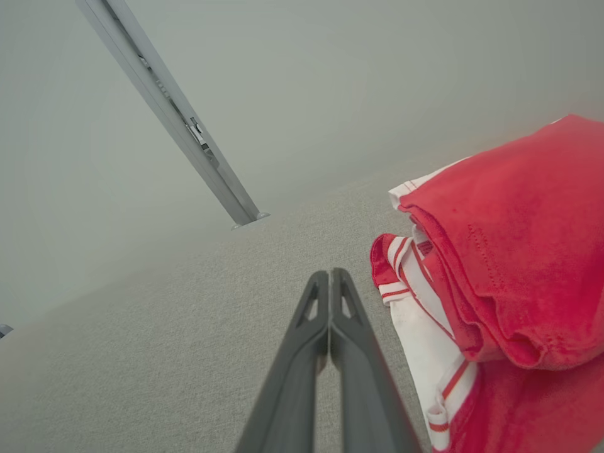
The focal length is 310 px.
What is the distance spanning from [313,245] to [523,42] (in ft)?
1.996

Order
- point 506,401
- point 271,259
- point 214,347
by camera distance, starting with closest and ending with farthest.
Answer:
point 506,401 → point 214,347 → point 271,259

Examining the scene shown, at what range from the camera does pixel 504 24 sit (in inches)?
22.49

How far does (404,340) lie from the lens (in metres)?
0.206

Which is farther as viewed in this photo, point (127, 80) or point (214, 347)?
point (127, 80)

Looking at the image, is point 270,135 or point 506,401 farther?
point 270,135

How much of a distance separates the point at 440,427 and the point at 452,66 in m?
0.675

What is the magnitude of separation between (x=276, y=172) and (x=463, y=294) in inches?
25.39

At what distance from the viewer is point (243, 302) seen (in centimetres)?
32.4

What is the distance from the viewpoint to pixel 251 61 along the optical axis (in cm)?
63.6

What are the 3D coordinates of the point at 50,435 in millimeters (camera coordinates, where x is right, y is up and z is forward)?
(-251, -207, 298)

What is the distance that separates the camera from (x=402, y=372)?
0.640 ft

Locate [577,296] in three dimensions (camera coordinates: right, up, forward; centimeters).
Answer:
(13.6, -3.4, 13.8)

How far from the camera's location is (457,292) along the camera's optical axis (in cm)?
14.8

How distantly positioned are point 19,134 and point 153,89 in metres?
0.338

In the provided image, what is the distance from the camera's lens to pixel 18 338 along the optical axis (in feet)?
1.902

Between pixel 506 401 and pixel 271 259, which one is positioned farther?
pixel 271 259

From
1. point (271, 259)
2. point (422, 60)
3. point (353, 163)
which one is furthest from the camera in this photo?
point (353, 163)

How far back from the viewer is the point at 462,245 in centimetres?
15.3

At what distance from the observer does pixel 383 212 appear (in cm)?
35.2

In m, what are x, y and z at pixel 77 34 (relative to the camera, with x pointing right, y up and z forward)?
(-0.424, 0.361, 0.625)

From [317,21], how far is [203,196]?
45.3cm

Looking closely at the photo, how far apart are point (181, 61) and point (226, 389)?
0.626m
